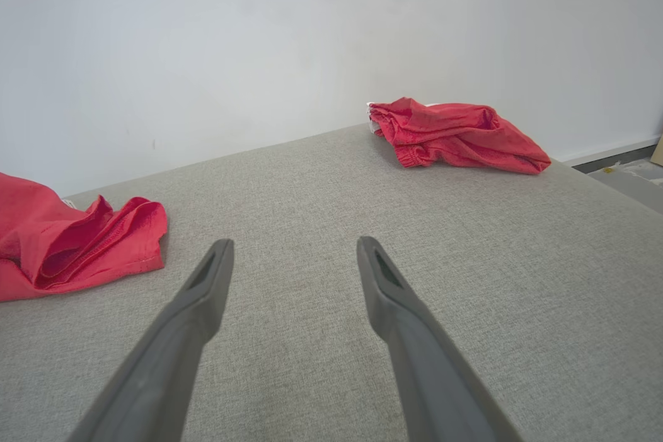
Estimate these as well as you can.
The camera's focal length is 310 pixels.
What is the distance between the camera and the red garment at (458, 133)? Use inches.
11.5 in.

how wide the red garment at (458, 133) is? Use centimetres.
6.0 cm.

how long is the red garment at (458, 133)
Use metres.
0.145 m.

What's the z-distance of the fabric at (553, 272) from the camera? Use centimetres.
19.9 cm.

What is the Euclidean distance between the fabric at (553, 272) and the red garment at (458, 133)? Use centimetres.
15.4 cm.

